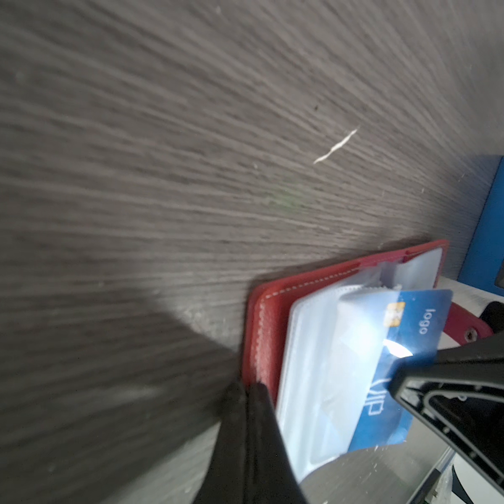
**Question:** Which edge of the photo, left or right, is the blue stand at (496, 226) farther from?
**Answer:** Left

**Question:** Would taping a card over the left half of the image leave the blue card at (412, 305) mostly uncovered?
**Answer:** Yes

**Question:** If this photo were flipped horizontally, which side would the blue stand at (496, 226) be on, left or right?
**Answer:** Left

